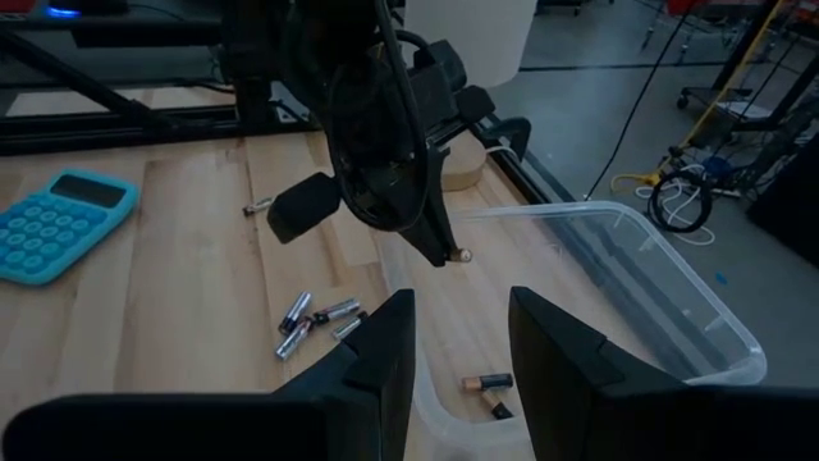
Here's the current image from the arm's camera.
Query: From the wrist camera view, how far is the black-and-silver battery at (302, 301) from the fingertips?
Result: 36.1cm
